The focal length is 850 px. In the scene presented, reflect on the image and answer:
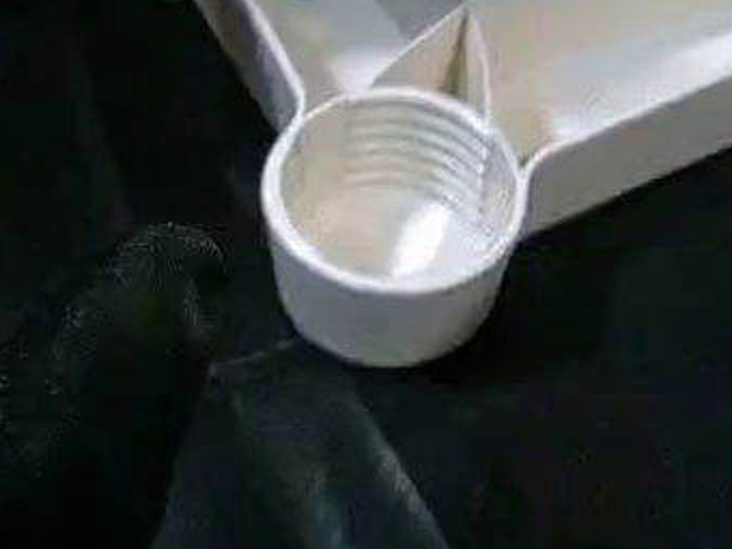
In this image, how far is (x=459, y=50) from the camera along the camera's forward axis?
8.21 inches

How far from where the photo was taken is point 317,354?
20.7 cm

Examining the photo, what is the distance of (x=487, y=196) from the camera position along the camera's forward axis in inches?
7.45

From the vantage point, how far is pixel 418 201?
0.665 ft

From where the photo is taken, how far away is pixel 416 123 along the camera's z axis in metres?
0.19

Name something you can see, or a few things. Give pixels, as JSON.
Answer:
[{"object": "corner socket", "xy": [392, 222]}]

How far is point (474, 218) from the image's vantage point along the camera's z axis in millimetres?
195

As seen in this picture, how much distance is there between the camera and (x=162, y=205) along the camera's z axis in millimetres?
231
